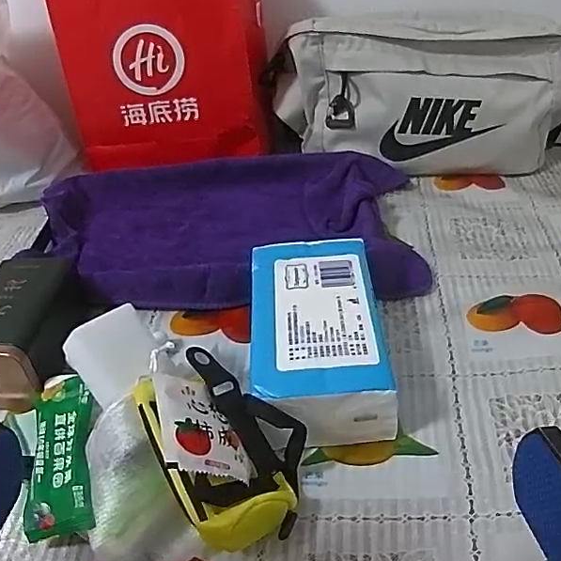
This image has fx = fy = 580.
Q1. What would you say the width of the blue tissue pack is? [cm]
A1. It's about 8.7 centimeters across.

Q2. What is the distance between the white Nike bag seen at (x=421, y=90) and the blue tissue pack seen at (x=321, y=366), measured point to point? [cm]
A2. Estimated: 37.4 centimeters.

Q3. Along the viewing direction, how far away is the blue tissue pack? [cm]
A3. The camera is 35.1 centimeters from the blue tissue pack.

